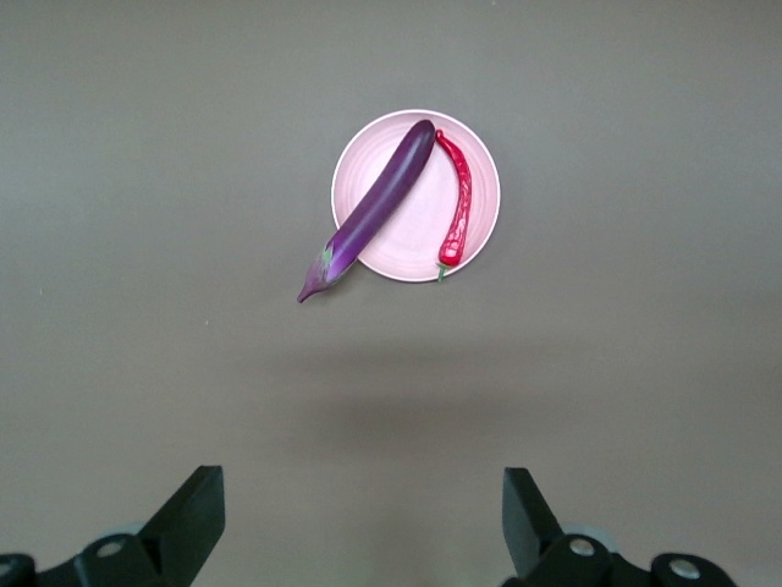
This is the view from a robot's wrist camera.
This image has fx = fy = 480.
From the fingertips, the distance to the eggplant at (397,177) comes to forty-three centimetres.
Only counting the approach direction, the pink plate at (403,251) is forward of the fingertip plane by forty-three centimetres.
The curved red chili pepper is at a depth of fifty-six centimetres.
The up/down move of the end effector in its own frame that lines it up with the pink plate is eight centimetres up.
